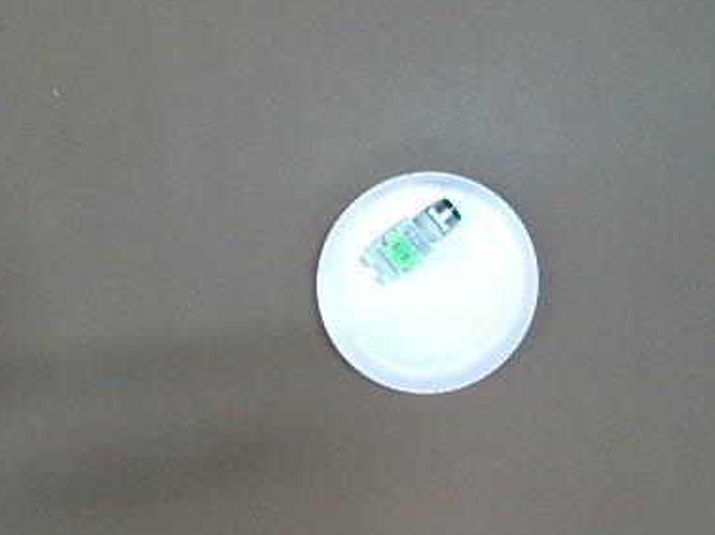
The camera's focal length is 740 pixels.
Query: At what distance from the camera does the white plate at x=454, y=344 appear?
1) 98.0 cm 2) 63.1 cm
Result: 2
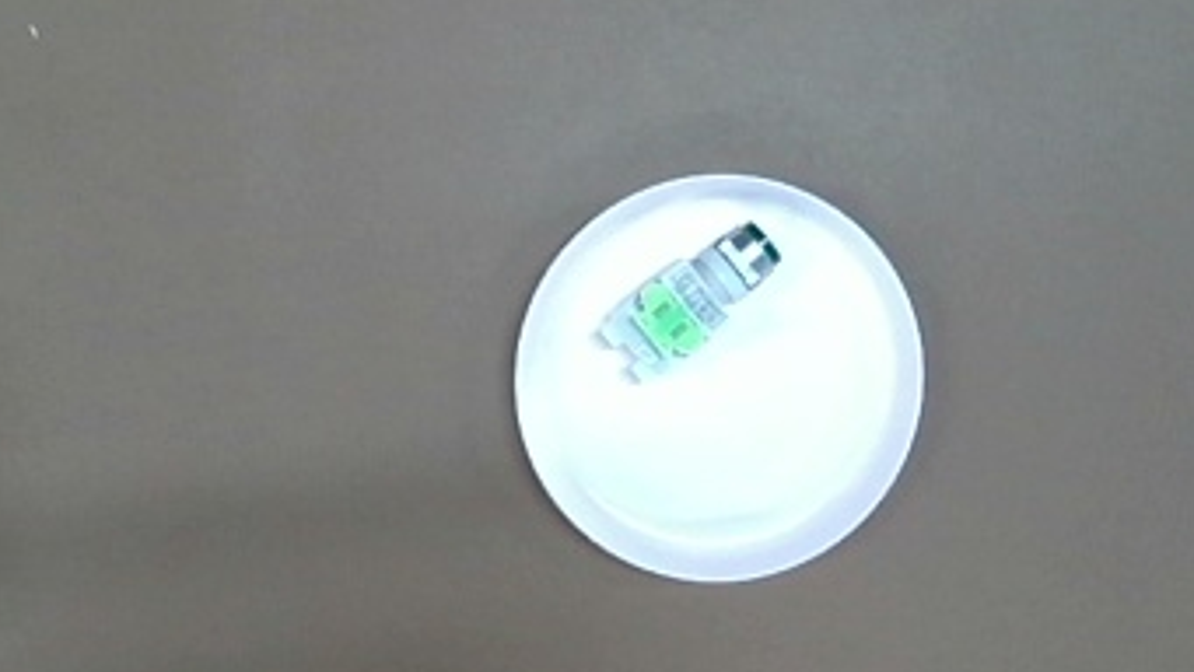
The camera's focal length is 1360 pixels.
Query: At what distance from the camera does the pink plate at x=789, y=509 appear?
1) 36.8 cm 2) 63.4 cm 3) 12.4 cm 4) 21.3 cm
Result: 2
